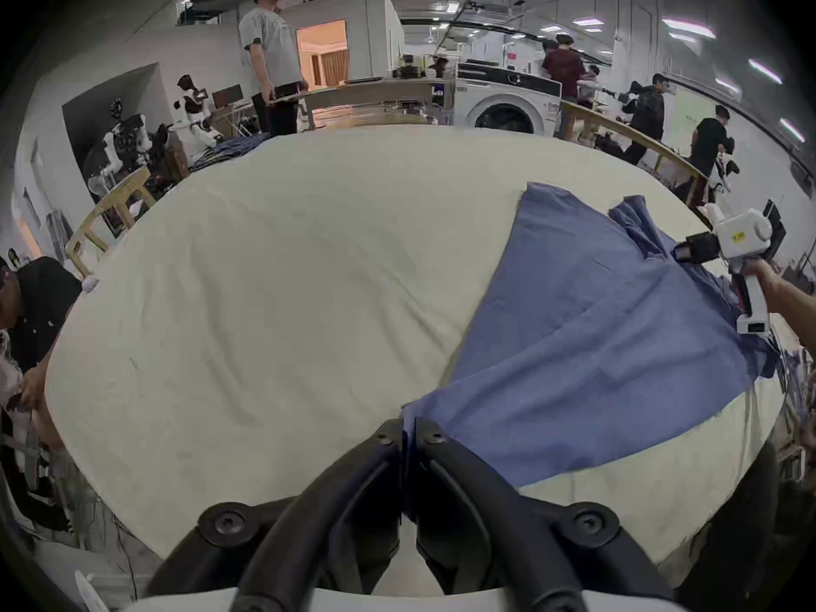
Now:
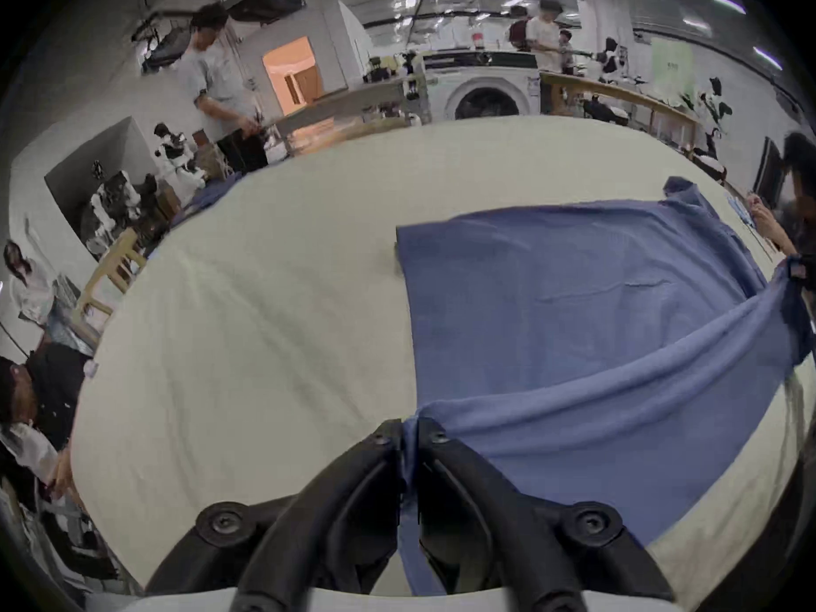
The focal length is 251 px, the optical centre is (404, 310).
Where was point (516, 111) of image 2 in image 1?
[532, 132]
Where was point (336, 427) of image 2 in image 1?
[385, 308]
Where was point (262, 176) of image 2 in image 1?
[292, 139]
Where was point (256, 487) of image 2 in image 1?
[296, 360]
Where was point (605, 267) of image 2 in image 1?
[586, 242]
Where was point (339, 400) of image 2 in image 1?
[388, 290]
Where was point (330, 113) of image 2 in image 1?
[353, 100]
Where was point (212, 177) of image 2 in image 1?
[225, 138]
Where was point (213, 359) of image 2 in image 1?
[256, 262]
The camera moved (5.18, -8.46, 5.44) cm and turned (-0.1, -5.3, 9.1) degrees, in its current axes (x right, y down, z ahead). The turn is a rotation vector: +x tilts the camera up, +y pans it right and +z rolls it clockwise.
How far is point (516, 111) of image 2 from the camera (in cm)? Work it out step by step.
Same point in image 1: (532, 132)
Lens distortion: too large to triangulate
Depth ≈ 94.6 cm
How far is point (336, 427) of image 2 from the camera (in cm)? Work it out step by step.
Same point in image 1: (385, 308)
Lens distortion: too large to triangulate
Depth ≈ 16.2 cm
